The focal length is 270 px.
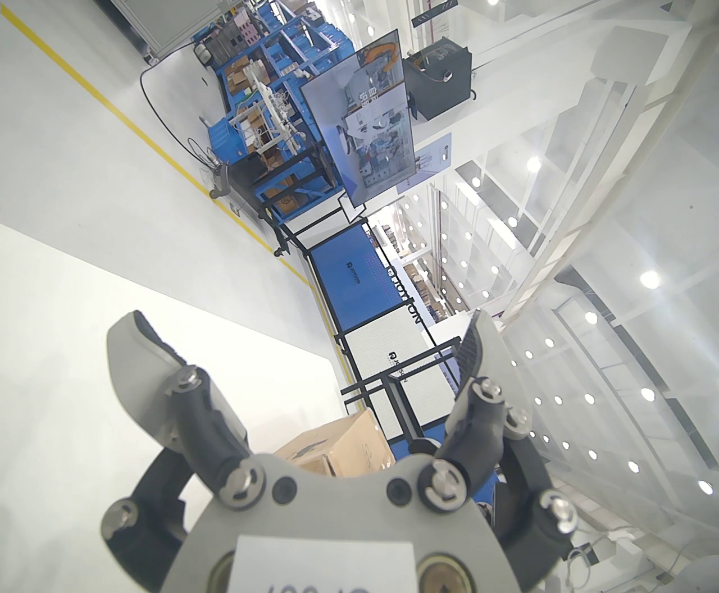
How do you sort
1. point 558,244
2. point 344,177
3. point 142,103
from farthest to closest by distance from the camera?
point 558,244 → point 344,177 → point 142,103

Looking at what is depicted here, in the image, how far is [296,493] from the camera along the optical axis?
57 millimetres

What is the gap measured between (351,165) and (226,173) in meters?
1.118

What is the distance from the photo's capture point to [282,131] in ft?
8.117

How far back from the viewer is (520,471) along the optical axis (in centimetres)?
7.0

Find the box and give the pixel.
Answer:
(337, 444)

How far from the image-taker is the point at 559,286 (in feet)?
15.374

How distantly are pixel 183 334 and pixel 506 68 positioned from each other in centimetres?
427.2

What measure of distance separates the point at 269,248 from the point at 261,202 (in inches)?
18.86

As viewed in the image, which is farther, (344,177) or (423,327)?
(423,327)

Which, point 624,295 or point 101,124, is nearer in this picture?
point 101,124

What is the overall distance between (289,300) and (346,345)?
1.082 metres

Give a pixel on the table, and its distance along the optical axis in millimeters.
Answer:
(83, 315), 276 millimeters

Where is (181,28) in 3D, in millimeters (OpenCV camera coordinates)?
(-1397, -2358, 2103)

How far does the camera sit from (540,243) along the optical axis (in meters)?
4.319

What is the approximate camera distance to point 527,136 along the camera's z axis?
3.760 meters

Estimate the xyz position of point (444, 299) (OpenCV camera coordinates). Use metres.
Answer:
(2.071, -0.051, 5.533)

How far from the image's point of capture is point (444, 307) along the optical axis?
5.479 m

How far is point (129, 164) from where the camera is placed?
145.0cm
